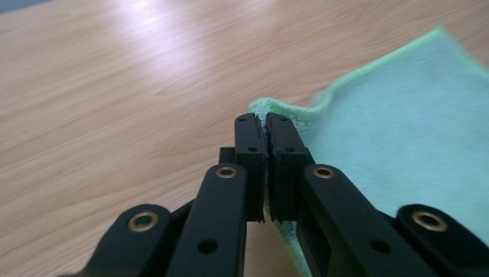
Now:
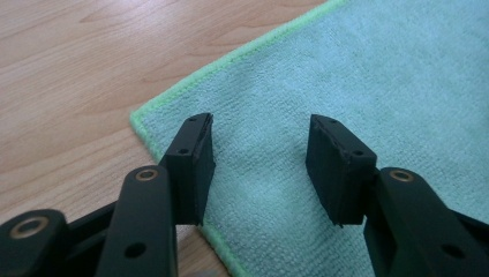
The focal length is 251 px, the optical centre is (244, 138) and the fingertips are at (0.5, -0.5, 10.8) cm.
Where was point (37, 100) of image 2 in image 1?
[128, 147]
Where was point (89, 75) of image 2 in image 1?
[161, 130]
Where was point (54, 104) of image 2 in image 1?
[139, 150]
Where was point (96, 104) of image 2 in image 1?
[166, 150]
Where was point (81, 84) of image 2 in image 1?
[156, 137]
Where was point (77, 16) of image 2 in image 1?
[154, 91]
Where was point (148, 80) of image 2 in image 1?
[200, 135]
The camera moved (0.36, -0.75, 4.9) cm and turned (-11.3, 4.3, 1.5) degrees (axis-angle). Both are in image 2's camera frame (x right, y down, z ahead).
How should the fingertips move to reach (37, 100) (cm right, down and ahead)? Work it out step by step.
Match in image 1: (128, 147)
Lens distortion: small
Without the rotation = (128, 147) rotated by (11.3, -4.3, -1.5) degrees = (102, 100)
Disparity in x = 102 - 37 = 65 px
Pixels from centre = 102 - 244 = -142 px
Depth = (focal length · move right - pixels from centre · move ahead) / disparity = (251 · 0.36 - (-142) · 4.9) / 65 = (90.36 - (-695.8)) / 65 = 786.16 / 65 = 12.1 cm
Right of the camera = (x - centre x) · depth / focal length = (37 - 244) · 12.1 / 251 = -10.0 cm
Down from the camera = (y - centre y) · depth / focal length = (100 - 138) · 12.1 / 251 = -1.8 cm
From the fingertips = (right, down, depth) - fingertips = (-10.0, -1.8, 12.1) - (0.5, -0.5, 10.8) = (-10.5, -1.3, 1.3) cm
Would closing now pinch that exact spot? no
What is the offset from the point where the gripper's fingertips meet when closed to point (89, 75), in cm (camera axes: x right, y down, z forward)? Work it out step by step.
Match in image 1: (161, 130)
Lens distortion: small
Without the rotation = (161, 130) rotated by (11.3, -4.3, -1.5) degrees = (136, 81)
Disparity in x = 136 - 89 = 47 px
Pixels from centre = 136 - 244 = -108 px
Depth = (focal length · move right - pixels from centre · move ahead) / disparity = (251 · 0.36 - (-108) · 4.9) / 47 = (90.36 - (-529.2)) / 47 = 619.56 / 47 = 13.2 cm
Right of the camera = (x - centre x) · depth / focal length = (89 - 244) · 13.2 / 251 = -8.2 cm
Down from the camera = (y - centre y) · depth / focal length = (75 - 138) · 13.2 / 251 = -3.3 cm
From the fingertips = (right, down, depth) - fingertips = (-8.2, -3.3, 13.2) - (0.5, -0.5, 10.8) = (-8.7, -2.8, 2.4) cm
Would closing now pinch that exact spot? no
